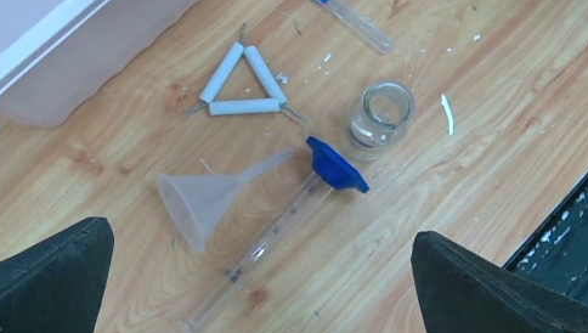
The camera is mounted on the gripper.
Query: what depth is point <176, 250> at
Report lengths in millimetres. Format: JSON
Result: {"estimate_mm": 395}
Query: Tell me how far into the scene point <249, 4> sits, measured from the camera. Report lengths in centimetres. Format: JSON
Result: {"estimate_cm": 43.5}
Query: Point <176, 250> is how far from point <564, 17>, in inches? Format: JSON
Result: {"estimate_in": 14.7}
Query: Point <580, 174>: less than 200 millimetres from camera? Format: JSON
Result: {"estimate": false}
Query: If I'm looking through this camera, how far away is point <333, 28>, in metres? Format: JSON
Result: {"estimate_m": 0.436}
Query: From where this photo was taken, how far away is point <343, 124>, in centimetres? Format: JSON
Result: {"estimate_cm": 42.2}
